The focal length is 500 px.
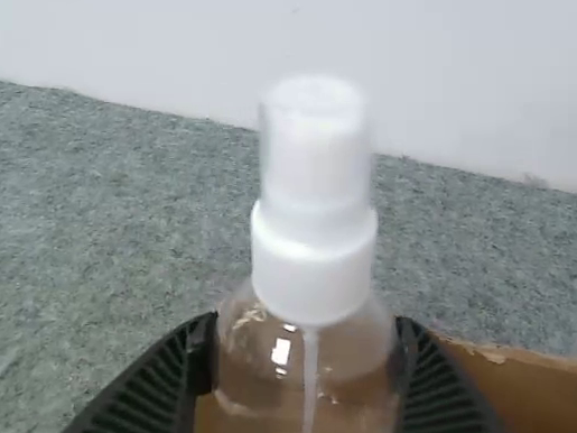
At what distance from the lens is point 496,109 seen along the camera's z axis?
348 millimetres

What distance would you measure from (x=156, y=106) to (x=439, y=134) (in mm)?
229

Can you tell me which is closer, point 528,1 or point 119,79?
point 528,1

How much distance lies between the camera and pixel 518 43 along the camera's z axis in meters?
0.315

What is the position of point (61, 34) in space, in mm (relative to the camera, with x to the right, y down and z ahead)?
(-180, -144, 407)

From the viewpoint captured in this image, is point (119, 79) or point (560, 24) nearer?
point (560, 24)

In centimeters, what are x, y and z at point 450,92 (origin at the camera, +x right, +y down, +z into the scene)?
(11.2, -8.5, 34.9)

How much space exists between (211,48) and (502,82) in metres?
0.206

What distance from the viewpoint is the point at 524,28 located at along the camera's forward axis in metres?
0.308

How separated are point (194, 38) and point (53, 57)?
13.1 centimetres

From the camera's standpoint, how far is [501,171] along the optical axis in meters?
0.372

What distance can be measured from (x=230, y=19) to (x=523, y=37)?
194mm

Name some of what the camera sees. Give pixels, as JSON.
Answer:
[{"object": "clear capped bottle", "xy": [260, 372]}]

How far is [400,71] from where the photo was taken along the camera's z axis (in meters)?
0.350

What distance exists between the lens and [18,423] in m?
0.213

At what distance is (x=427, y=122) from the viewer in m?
0.368

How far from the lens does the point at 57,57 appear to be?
42.0 centimetres
